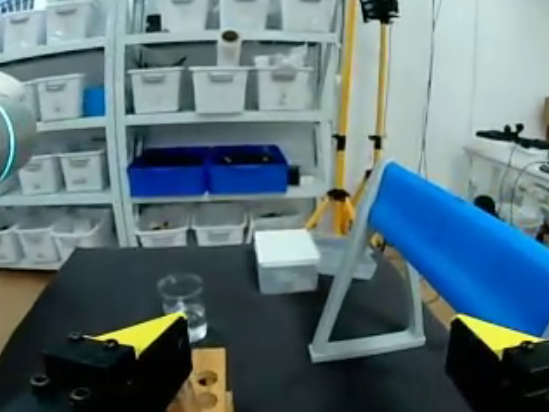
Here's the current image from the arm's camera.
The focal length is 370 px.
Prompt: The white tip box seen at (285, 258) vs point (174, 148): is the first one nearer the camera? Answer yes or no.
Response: yes

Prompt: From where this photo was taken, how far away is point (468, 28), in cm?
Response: It's 229.4 cm away.

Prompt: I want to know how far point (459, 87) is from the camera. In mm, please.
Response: 2437 mm or so.

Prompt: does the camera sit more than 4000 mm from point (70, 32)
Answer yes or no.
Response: no

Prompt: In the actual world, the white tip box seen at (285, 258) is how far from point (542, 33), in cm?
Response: Looks like 333.2 cm.

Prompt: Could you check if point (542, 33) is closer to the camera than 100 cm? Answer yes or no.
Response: no

